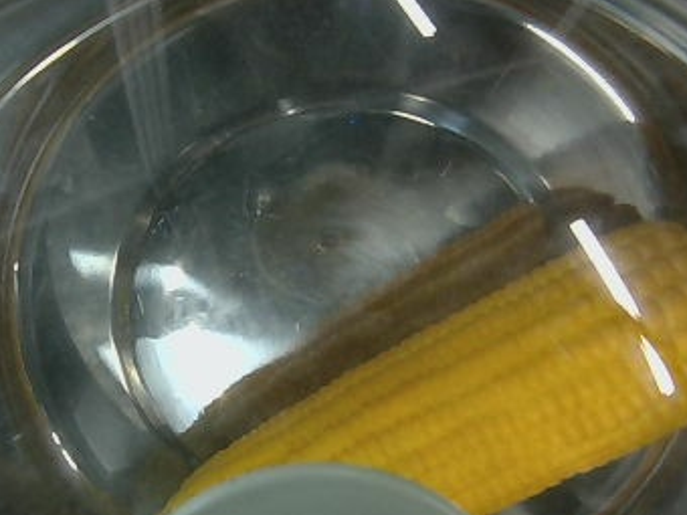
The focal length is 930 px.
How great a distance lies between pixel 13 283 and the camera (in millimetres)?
240

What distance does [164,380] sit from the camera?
27.3 centimetres

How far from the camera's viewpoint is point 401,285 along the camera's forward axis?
0.27 m

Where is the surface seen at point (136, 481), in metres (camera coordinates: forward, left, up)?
(0.271, 0.061, -0.067)

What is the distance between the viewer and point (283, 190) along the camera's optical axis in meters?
0.26

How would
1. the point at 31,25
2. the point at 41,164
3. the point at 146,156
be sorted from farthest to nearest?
the point at 146,156, the point at 41,164, the point at 31,25

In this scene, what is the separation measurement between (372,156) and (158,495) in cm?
11.9

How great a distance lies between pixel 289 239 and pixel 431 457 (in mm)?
75

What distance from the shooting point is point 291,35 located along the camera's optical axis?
0.712 ft

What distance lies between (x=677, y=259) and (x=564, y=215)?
3.2 cm

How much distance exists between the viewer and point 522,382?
0.22 metres

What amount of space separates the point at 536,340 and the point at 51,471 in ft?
0.45

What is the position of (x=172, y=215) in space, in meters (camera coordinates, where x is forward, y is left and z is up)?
(0.258, 0.048, 0.012)

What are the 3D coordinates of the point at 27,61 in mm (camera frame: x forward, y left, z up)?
(184, 63, 39)

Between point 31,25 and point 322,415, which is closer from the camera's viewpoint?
point 31,25

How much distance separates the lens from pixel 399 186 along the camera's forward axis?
25.8cm

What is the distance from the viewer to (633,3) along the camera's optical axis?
0.17 meters

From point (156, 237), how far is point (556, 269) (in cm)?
10.8

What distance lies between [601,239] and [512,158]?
0.03 metres

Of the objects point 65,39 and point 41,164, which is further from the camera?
point 41,164

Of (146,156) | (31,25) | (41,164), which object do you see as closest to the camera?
(31,25)

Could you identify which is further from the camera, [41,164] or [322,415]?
[322,415]

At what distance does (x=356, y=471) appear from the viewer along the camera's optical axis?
0.496 ft
